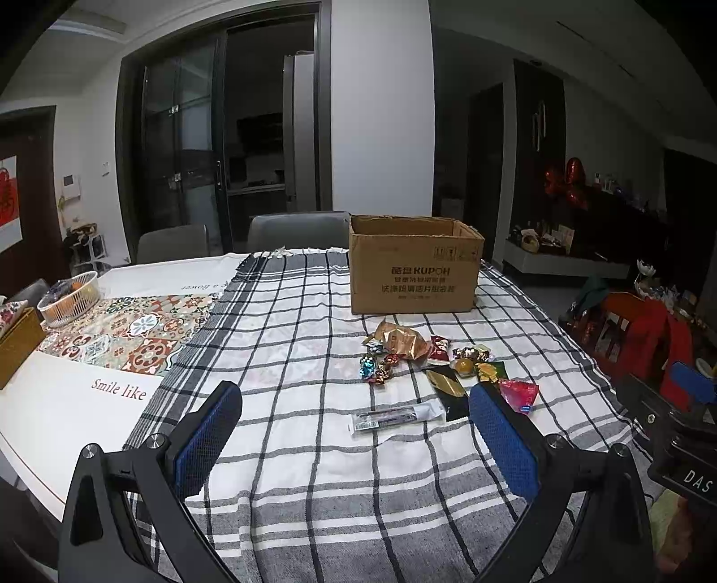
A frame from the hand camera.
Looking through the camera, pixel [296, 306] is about 54 cm away.
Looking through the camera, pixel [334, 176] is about 145 cm away.
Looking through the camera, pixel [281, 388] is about 34 cm away.
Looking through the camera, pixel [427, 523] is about 18 cm away.
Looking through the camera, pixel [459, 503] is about 20 cm away.
